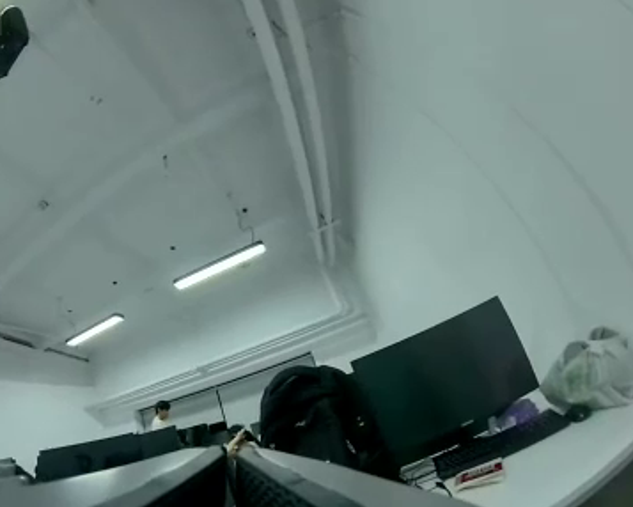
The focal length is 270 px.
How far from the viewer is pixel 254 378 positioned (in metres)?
3.853

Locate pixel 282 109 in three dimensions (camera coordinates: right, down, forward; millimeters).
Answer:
(-178, -957, 1758)

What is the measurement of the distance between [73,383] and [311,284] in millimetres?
4754

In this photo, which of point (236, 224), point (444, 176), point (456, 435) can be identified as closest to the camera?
point (456, 435)

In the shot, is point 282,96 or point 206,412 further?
point 206,412

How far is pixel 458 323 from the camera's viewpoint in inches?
37.51

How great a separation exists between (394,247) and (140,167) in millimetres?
2286

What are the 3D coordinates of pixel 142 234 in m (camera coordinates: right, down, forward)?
(-1.943, -0.306, 2.693)

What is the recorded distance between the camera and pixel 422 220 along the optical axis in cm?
177.8

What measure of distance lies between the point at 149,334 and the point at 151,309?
583mm

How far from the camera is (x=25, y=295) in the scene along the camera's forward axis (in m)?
2.192

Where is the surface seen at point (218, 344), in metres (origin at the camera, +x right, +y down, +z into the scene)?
(-1.478, 1.390, 3.774)

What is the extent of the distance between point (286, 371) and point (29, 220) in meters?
2.946

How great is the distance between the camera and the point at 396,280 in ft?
8.522

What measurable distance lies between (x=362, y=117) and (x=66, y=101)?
6.950 ft

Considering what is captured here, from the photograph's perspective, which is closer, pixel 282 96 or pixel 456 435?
pixel 456 435

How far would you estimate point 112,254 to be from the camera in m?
2.650

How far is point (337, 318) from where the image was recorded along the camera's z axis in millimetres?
3590

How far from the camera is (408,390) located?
0.891 meters

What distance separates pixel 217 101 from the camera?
6.847 ft

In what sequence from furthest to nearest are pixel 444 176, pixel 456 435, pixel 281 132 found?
pixel 281 132, pixel 444 176, pixel 456 435

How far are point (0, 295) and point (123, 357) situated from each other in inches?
96.11

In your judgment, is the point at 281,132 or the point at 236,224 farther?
the point at 236,224
